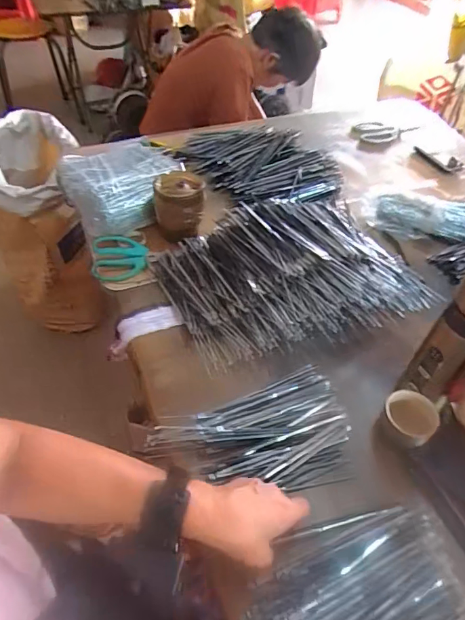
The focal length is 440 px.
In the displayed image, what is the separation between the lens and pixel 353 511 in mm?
496

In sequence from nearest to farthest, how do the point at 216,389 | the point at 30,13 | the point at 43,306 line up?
1. the point at 216,389
2. the point at 43,306
3. the point at 30,13

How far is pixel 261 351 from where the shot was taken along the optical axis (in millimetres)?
611

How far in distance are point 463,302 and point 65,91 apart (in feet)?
6.764

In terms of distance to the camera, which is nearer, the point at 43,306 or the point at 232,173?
the point at 232,173

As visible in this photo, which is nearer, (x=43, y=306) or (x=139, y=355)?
(x=139, y=355)

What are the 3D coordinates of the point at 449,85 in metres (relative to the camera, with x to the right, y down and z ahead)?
(0.709, -0.733, 1.433)

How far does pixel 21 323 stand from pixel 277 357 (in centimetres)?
112.3

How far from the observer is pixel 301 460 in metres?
0.529

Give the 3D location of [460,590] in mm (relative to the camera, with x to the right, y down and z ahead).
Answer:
(225, 277, 433)

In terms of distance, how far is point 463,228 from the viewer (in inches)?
31.86

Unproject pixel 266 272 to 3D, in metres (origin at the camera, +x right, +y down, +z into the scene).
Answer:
(0.050, -0.055, 0.638)

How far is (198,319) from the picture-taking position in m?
0.646

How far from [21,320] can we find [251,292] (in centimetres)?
109.5

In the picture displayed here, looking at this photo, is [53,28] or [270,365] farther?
[53,28]

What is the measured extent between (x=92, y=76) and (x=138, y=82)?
0.272 metres

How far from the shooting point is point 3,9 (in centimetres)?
202.5

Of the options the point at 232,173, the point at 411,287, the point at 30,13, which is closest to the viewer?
the point at 411,287

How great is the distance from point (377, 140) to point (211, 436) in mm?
907

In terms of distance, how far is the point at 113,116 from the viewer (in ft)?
5.879

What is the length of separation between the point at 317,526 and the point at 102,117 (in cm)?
188.8

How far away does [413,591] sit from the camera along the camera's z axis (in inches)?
16.82

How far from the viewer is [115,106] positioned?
68.69 inches
